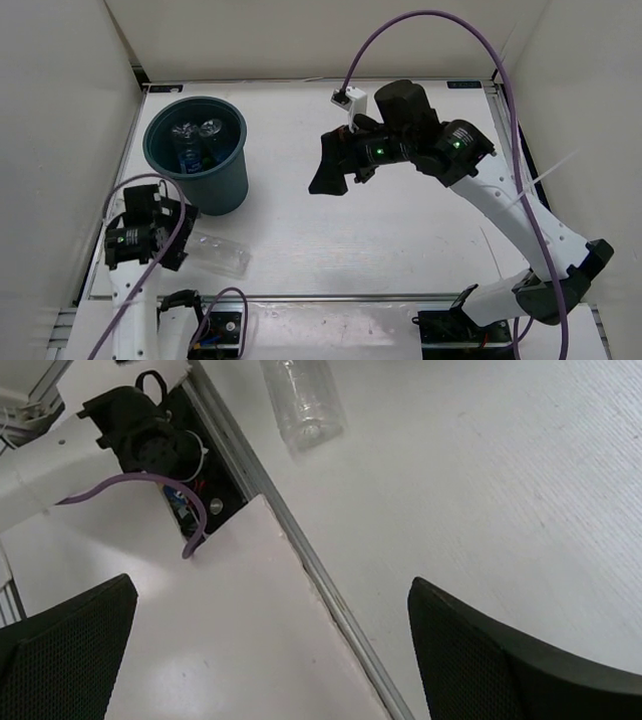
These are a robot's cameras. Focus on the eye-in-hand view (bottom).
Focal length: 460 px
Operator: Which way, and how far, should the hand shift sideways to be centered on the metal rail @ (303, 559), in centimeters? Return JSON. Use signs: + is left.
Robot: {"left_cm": -1.9}
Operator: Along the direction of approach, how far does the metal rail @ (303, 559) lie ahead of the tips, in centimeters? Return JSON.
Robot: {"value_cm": 21.6}
